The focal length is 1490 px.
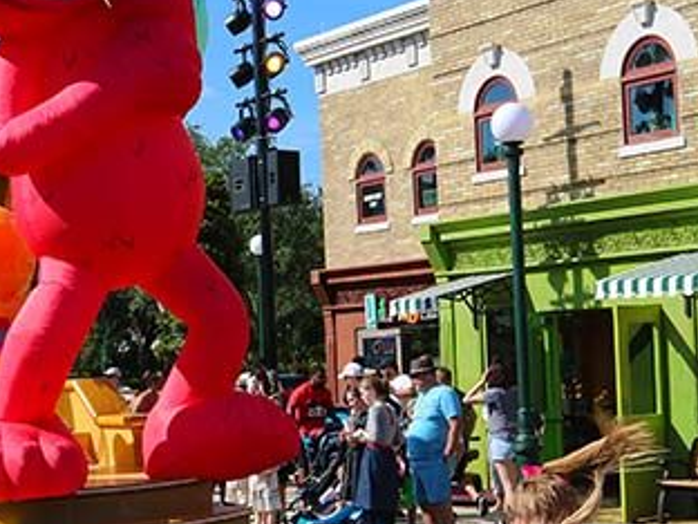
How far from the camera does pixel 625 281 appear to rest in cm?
1432

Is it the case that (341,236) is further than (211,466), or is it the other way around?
(341,236)

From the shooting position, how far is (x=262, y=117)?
659 inches

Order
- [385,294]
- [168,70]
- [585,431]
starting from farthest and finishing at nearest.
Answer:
1. [385,294]
2. [585,431]
3. [168,70]

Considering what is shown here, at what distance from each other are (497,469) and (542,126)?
15.8 ft

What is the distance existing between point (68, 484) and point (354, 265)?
1489cm

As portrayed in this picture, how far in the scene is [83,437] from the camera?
1004 centimetres

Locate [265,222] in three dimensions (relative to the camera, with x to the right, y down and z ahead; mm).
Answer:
(-940, -437, 16641)

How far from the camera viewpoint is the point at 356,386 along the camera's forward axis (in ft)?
47.2

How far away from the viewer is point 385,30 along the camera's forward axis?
22467mm

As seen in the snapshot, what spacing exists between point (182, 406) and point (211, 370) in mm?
266

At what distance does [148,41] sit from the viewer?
26.1 feet

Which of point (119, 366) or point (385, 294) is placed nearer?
point (385, 294)

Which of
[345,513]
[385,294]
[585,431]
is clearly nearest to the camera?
[345,513]

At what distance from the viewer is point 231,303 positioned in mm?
8744

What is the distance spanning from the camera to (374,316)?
856 inches

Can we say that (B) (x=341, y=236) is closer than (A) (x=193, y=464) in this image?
No

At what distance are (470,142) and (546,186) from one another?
1.38 m

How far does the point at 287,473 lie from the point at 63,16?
8.50 meters

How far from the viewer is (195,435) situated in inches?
332

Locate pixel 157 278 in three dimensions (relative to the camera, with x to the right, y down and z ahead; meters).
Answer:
(-1.11, 0.10, 8.58)

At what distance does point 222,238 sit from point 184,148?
3079 centimetres

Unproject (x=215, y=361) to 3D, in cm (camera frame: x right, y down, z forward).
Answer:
(-77, 58, 860)
